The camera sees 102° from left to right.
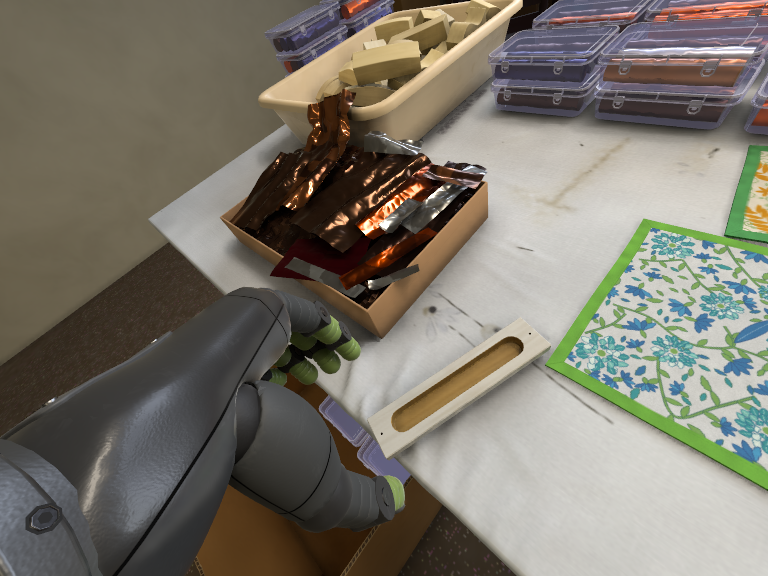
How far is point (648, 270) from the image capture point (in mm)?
337

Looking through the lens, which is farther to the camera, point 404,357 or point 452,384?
point 404,357

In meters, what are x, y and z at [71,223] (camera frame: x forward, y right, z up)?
(1.821, -1.811, 0.374)

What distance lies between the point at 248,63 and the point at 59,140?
118.9 cm

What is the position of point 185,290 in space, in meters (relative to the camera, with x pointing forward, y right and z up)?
(1.814, -1.146, -0.014)

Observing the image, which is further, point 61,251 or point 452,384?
point 61,251

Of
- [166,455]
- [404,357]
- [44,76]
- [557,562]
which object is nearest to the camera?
[166,455]

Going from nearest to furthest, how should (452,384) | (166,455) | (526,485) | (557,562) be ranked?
(166,455) < (557,562) < (526,485) < (452,384)

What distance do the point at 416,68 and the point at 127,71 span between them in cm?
208.6

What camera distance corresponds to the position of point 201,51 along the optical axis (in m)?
1.933

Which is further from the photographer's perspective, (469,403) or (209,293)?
(209,293)

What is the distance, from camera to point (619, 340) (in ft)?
0.990

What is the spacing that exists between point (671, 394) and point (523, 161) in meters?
0.385

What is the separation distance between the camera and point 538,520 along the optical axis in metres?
0.239

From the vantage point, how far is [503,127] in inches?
23.16

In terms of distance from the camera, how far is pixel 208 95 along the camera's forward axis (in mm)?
2047

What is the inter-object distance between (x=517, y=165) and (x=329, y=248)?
1.103 feet

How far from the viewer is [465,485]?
264mm

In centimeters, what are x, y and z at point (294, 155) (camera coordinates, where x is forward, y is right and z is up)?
(55.9, -15.9, 23.6)

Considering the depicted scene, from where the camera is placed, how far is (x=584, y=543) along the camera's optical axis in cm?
22.5

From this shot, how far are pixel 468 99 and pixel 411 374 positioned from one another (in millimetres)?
642

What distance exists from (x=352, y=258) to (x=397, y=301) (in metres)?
0.079

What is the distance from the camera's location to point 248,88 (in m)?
2.196
